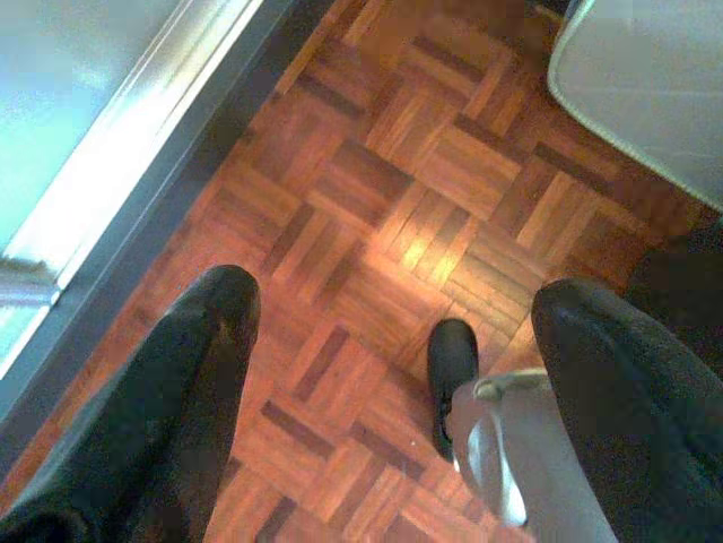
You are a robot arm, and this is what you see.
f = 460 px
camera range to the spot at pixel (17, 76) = 44 cm
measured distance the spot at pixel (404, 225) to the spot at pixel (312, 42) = 32 cm
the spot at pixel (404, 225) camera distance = 67 cm
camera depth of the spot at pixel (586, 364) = 8 cm
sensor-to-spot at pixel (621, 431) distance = 7 cm
